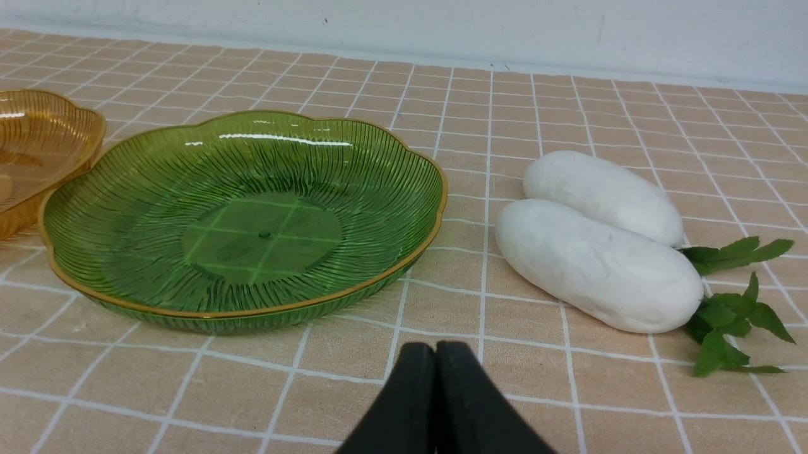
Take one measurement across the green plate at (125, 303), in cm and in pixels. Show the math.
True span: about 24.3 cm
Edge pixels: (49, 261), (447, 182)
Apparent span = sqrt((447 - 49)^2 + (261 - 182)^2) = 406 px
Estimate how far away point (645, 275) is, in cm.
32.1
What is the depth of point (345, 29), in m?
0.750
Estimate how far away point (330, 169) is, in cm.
47.1
